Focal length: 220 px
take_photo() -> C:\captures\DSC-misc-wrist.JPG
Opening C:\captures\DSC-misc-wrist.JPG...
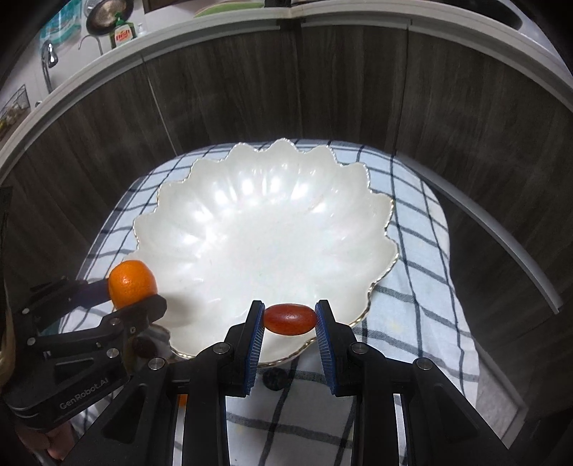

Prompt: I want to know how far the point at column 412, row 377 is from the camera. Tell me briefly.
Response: Approximately 6.2 cm.

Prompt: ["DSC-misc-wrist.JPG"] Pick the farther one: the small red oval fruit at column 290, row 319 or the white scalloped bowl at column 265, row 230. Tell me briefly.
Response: It's the white scalloped bowl.

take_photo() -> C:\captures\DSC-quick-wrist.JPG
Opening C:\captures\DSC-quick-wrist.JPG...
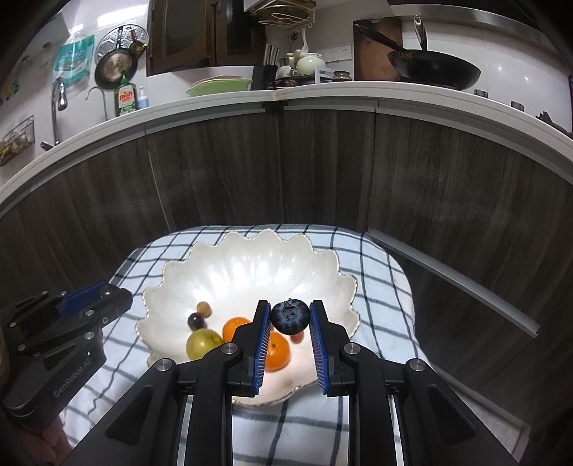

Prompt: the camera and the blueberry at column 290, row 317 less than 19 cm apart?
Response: yes

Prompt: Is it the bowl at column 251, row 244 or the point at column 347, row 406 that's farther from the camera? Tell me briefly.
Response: The farther one is the bowl at column 251, row 244.

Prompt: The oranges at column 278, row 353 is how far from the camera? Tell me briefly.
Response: 21.9 cm or so.

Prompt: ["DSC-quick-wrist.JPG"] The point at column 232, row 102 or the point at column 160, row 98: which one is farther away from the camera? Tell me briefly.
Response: The point at column 160, row 98 is the more distant one.

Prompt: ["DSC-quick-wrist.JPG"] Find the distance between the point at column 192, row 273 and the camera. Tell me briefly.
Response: The point at column 192, row 273 sits about 33.2 cm away.

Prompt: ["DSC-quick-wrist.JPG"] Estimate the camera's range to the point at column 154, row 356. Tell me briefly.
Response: The depth is 18.7 cm.

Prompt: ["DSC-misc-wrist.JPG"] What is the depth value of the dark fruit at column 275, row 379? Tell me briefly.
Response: That's 16.1 cm.

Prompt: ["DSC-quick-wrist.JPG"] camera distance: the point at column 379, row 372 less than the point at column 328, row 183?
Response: yes

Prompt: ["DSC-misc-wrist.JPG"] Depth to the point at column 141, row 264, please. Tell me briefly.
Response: Approximately 13.7 cm.

